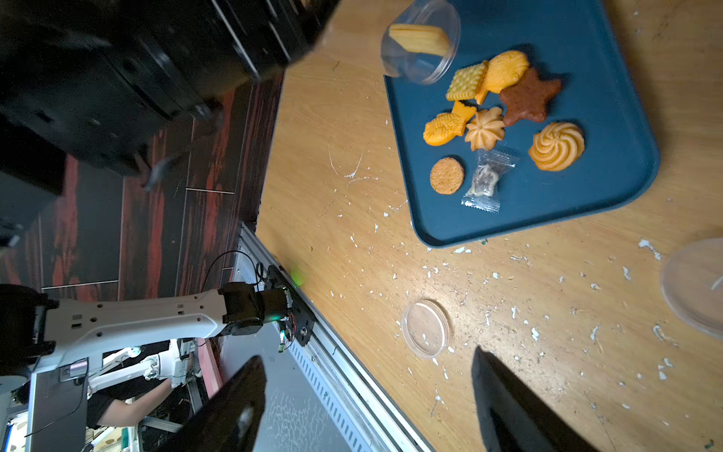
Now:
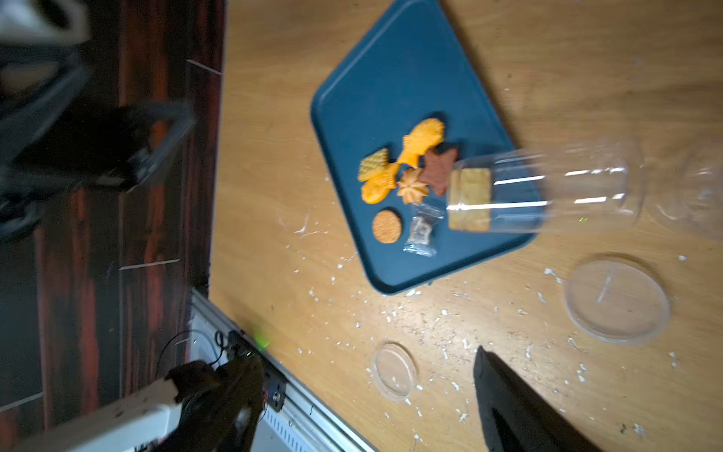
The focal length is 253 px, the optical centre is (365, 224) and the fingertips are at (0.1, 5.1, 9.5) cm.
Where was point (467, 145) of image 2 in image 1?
[571, 81]
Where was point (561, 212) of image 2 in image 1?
[680, 172]
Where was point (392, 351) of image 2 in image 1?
[427, 307]
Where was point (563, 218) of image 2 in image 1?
[681, 180]
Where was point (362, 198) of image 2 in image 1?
[424, 137]
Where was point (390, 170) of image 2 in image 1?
[461, 112]
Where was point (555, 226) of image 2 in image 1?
[667, 189]
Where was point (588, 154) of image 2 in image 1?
out of view
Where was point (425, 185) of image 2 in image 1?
[501, 127]
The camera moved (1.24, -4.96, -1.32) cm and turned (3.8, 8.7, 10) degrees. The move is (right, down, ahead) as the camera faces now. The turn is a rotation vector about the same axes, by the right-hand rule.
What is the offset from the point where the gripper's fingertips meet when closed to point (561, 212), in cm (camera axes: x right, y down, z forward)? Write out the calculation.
Same point in image 1: (680, 172)
Lens distortion: small
Corrected for the turn = (680, 172) rotated by (-3.8, -8.7, -10) degrees = (584, 153)
Parallax in y = 153 - 212 = -59 px
Pixels from centre = 153 - 224 = -71 px
Depth = (focal length × move down - pixels from centre × move ahead) / parallax = (253 × (-4.96) - (-71) × (-1.32)) / (-59) = (-1254.88 - 93.72) / (-59) = -1348.6 / (-59) = 22.9 cm
Right of the camera ≈ 17.7 cm
Down from the camera ≈ -0.9 cm
From the fingertips = (right, down, depth) - fingertips = (17.7, -0.9, 22.9) - (0.1, 5.1, 9.5) = (17.6, -6.0, 13.4) cm
Between the fingers? no
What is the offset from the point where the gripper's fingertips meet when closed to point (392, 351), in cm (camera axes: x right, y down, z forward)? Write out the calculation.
Same point in image 1: (427, 307)
Lens distortion: small, but non-square pixels can throw off triangulation
Depth by eye ≈ 33.6 cm
Right of the camera ≈ 3.5 cm
Down from the camera ≈ 15.8 cm
From the fingertips = (right, down, depth) - fingertips = (3.5, 15.8, 33.6) - (0.1, 5.1, 9.5) = (3.4, 10.7, 24.1) cm
Between the fingers? no
